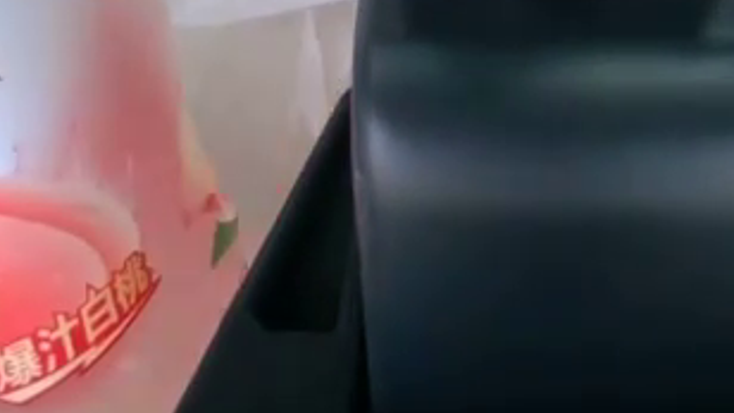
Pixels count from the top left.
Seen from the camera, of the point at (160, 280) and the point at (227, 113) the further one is the point at (227, 113).
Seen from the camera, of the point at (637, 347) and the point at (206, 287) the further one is the point at (206, 287).
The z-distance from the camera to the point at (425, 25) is 5.9 centimetres.
